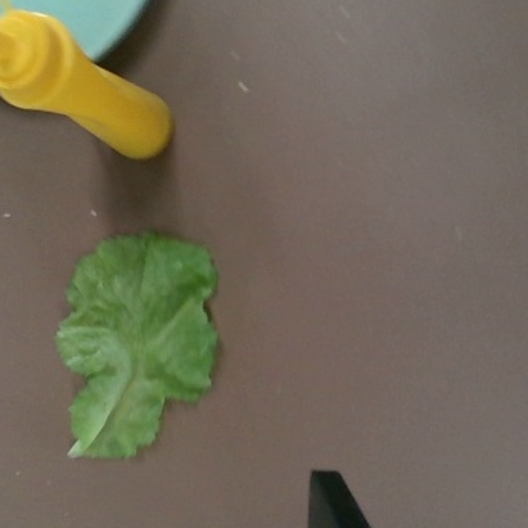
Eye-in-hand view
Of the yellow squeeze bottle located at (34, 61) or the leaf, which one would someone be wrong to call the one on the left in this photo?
the leaf

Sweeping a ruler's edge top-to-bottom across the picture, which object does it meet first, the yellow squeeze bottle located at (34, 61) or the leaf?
the yellow squeeze bottle

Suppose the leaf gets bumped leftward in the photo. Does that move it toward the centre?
no

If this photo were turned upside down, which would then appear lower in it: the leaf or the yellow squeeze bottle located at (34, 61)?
the yellow squeeze bottle

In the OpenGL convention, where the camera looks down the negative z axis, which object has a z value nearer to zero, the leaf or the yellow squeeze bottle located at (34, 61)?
the yellow squeeze bottle

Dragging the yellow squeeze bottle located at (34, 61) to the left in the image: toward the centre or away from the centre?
away from the centre

